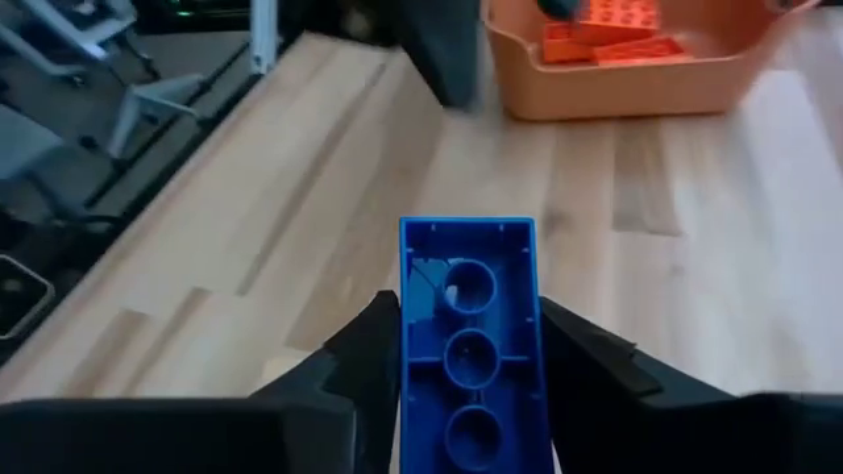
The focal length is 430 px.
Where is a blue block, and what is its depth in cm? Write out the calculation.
Pixel: (476, 429)
Edge pixels: (402, 345), (540, 345)
Apparent size = 540 - 402 = 138 px
Real size ≈ 3.0 cm
Depth = focal length · real size / apparent size = 430 · 3.0 / 138 = 9.3 cm
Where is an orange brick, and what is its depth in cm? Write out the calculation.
Pixel: (601, 30)
Edge pixels: (577, 23), (659, 23)
Apparent size = 659 - 577 = 82 px
Real size ≈ 6.3 cm
Depth = focal length · real size / apparent size = 430 · 6.3 / 82 = 33.0 cm
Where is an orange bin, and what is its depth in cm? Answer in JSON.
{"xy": [730, 32], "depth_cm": 34.4}
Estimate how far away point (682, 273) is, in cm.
24.0
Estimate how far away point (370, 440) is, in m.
0.077
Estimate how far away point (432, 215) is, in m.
0.301
